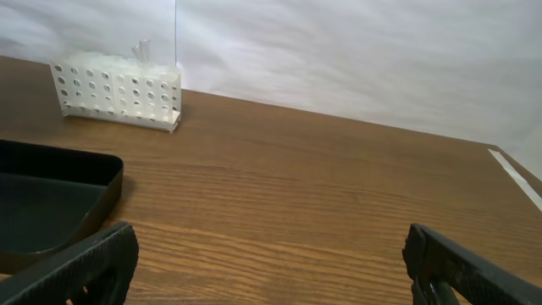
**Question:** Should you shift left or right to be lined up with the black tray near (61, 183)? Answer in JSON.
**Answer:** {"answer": "left"}

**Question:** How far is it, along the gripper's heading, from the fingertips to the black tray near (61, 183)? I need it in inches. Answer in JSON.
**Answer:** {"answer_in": 7.4}

